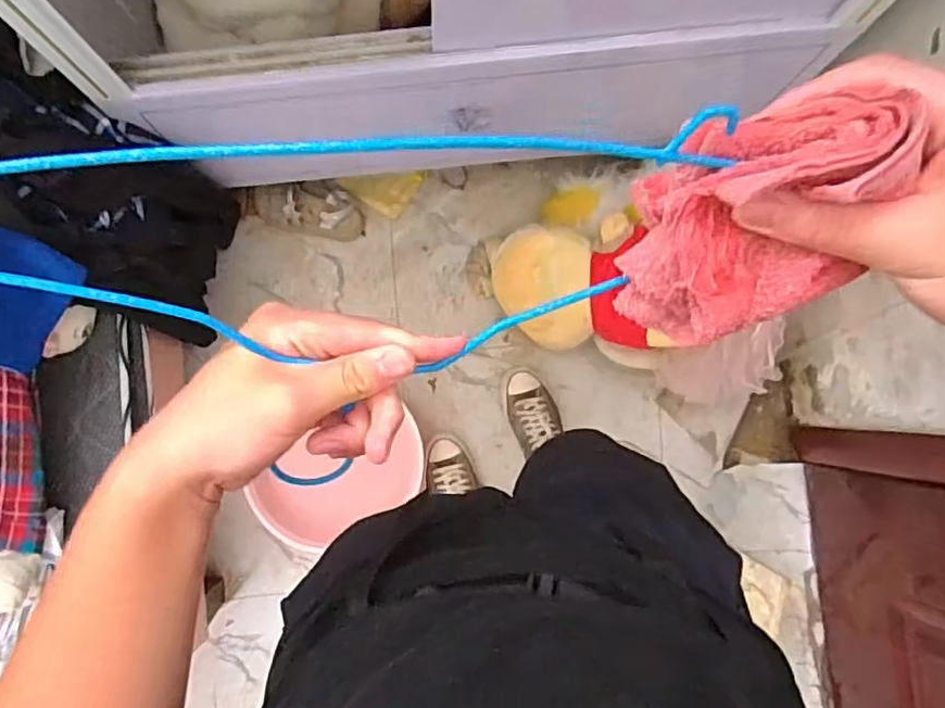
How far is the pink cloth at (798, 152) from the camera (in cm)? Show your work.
Edge pixels: (618, 268), (926, 148)
Real size ≈ 14.5 cm
Apparent size = √((926 - 618)² + (268 - 148)²) = 331 px
Focal length ≈ 660 px
Distance from the camera = focal length · real size / apparent size = 660 · 14.5 / 331 = 28.9 cm
